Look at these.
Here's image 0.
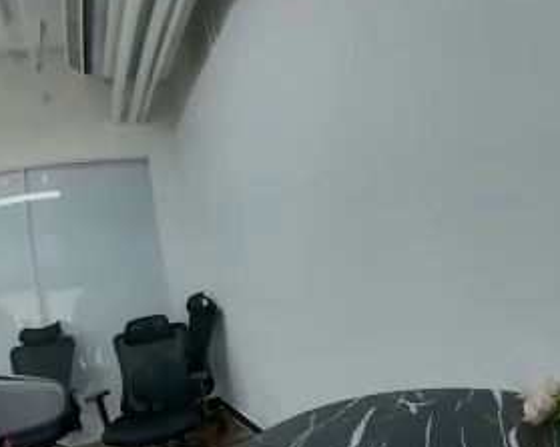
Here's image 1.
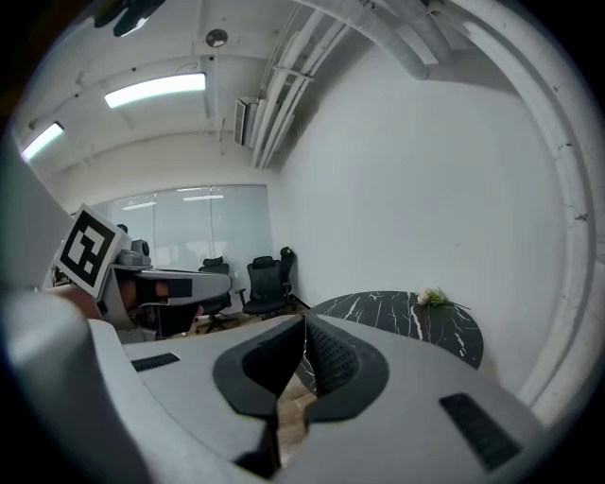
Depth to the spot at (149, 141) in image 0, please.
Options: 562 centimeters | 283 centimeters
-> 283 centimeters
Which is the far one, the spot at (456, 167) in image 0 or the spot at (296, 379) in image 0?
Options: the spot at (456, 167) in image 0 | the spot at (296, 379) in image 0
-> the spot at (296, 379) in image 0
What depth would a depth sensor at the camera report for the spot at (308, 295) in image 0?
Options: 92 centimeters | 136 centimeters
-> 136 centimeters
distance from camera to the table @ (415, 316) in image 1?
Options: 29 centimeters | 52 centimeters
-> 52 centimeters
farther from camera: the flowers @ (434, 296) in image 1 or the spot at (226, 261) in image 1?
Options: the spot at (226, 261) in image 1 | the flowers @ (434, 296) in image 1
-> the spot at (226, 261) in image 1
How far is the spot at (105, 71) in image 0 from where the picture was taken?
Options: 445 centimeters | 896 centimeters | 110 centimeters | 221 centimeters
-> 221 centimeters
